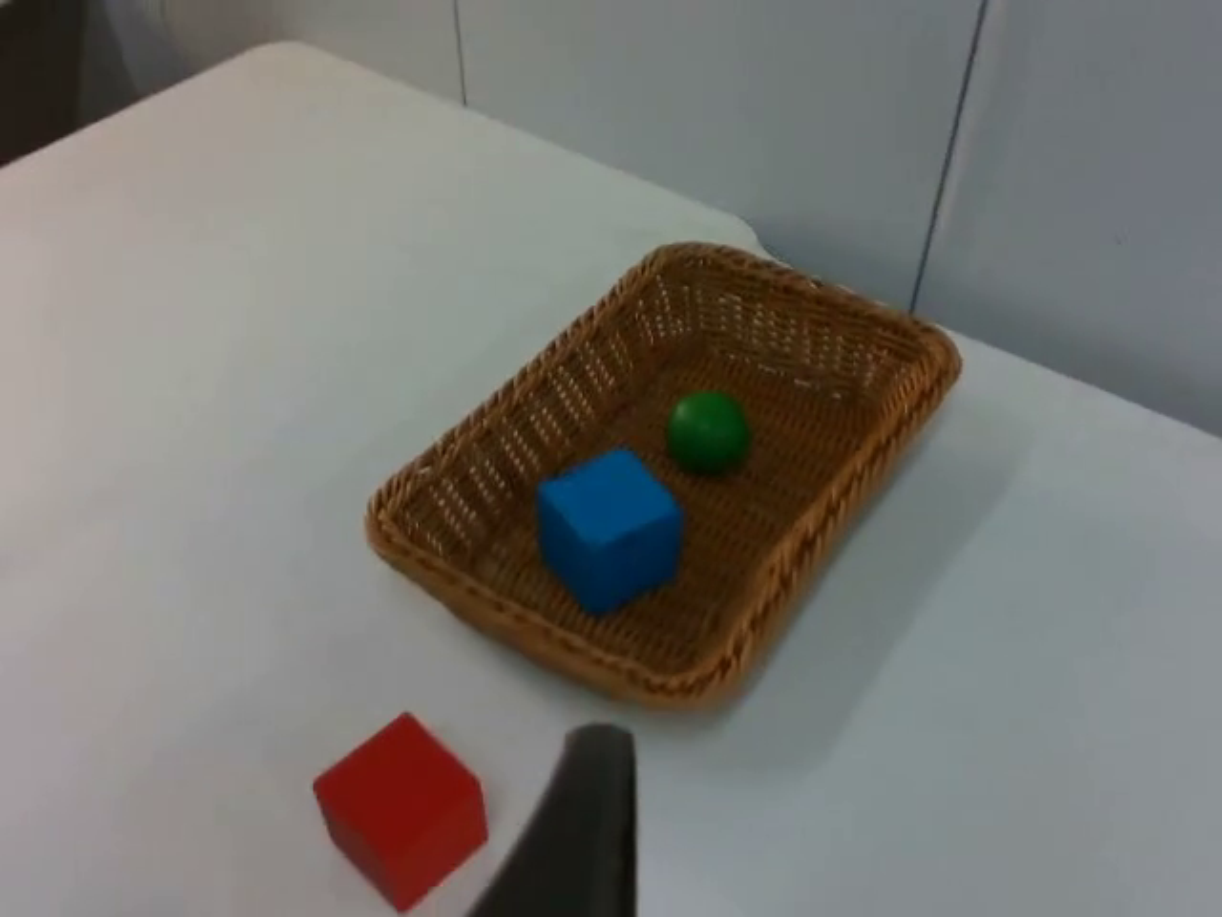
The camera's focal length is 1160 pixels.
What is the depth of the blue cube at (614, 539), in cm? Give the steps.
Real span ≈ 6.8 cm
Endpoints: (578, 467), (641, 592)
Apparent span = √((641 − 578)² + (592 − 467)²) = 140 px
Depth = focal length × real span ÷ apparent span = 1160 × 6.8 ÷ 140 = 56.3 cm
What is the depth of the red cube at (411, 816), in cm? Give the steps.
Real span ≈ 6.4 cm
Endpoints: (353, 751), (456, 868)
Apparent span = √((456 − 353)² + (868 − 751)²) = 156 px
Depth = focal length × real span ÷ apparent span = 1160 × 6.4 ÷ 156 = 47.6 cm
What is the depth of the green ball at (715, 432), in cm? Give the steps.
Real span ≈ 4.3 cm
Endpoints: (667, 432), (749, 432)
Apparent span = 749 − 667 = 82 px
Depth = focal length × real span ÷ apparent span = 1160 × 4.3 ÷ 82 = 60.8 cm
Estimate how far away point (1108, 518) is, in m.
0.628
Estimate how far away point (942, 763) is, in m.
0.524
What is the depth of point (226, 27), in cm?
107.2
